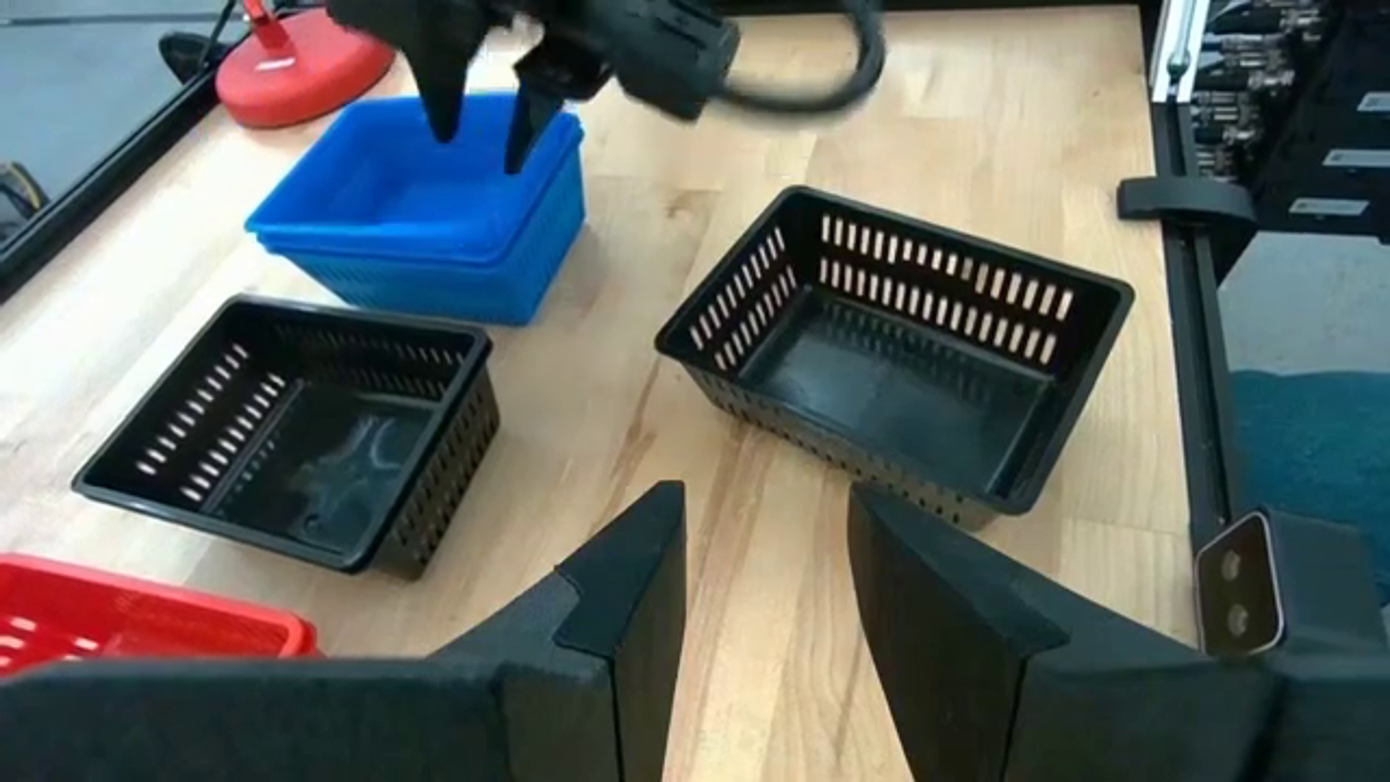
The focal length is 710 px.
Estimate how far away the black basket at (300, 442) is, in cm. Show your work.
Real span ≈ 15.4 cm
Edge pixels: (161, 378), (474, 469)
Span in the image = √((474 - 161)² + (469 - 378)²) = 326 px
Distance = focal length × real span / span in the image = 710 × 15.4 / 326 = 33.5 cm
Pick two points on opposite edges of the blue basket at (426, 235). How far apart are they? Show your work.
Real span ≈ 16.1 cm
Edge pixels: (284, 182), (584, 218)
Span in the image = √((584 - 284)² + (218 - 182)²) = 302 px
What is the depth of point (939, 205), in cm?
38.3
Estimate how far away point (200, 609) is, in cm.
23.9
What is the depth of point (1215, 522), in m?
0.266
